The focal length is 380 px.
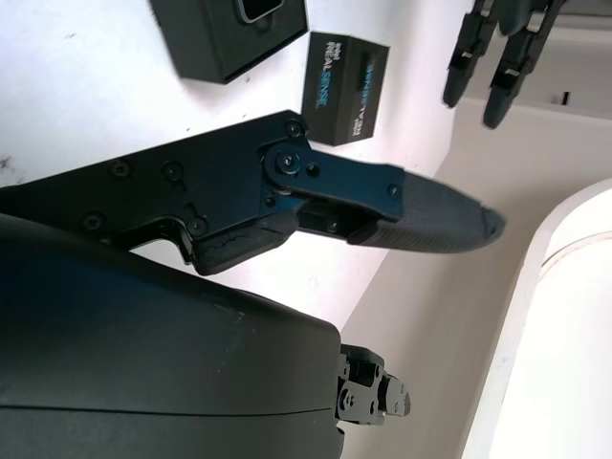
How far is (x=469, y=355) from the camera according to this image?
89.0cm

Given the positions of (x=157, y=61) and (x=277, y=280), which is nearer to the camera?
(x=157, y=61)

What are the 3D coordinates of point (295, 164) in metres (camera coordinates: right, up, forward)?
(-0.005, 0.016, 0.090)

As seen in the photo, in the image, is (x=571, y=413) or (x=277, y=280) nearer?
(x=277, y=280)

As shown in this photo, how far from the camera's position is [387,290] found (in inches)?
39.89

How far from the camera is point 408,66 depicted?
0.528 metres

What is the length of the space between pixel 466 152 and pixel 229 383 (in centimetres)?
133.1

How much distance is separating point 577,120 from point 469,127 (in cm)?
34.3

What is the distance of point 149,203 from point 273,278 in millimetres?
340

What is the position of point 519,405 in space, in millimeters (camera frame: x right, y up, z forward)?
(436, -373, 791)

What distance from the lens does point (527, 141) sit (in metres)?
1.234

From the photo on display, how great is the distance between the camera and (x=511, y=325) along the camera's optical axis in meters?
0.714

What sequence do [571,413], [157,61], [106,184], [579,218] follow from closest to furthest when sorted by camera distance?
[106,184]
[157,61]
[571,413]
[579,218]

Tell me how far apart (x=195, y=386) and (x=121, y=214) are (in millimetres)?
36

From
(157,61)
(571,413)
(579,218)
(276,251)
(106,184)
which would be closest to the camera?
(106,184)

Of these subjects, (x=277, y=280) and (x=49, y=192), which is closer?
(x=49, y=192)

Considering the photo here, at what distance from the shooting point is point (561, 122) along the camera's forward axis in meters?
1.249

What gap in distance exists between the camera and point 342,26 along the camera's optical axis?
355 millimetres

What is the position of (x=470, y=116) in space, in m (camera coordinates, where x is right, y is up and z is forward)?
(0.561, 0.409, 1.340)

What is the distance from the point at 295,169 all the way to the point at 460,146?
131.4 cm

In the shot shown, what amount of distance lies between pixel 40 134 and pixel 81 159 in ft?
0.074

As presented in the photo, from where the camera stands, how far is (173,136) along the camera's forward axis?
0.236m

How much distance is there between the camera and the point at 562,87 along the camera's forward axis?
1.513 m
